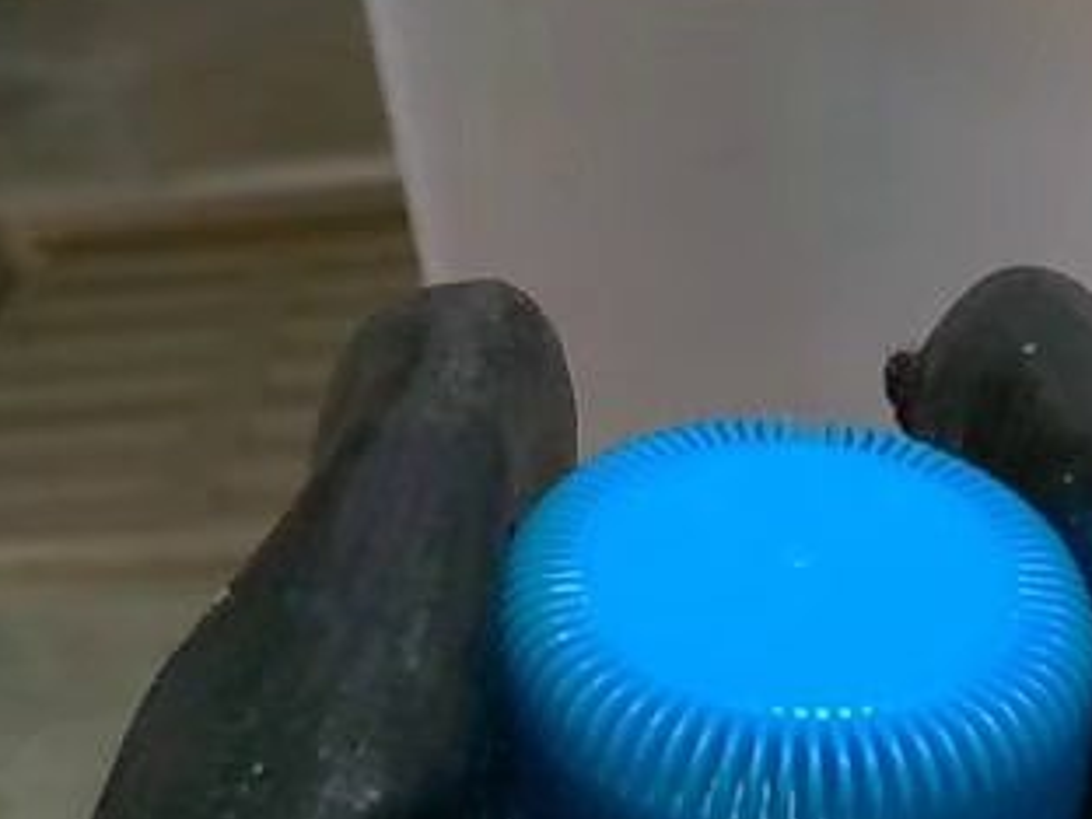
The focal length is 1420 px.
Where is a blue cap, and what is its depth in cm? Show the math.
Pixel: (799, 652)
Edge pixels: (512, 728), (1090, 728)
Span in the image = 1090 - 512 = 578 px
True span ≈ 2.6 cm
Depth = focal length × true span / span in the image = 1420 × 2.6 / 578 = 6.4 cm
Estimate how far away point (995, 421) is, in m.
0.09
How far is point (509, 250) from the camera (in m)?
0.24
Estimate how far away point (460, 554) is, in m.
0.07
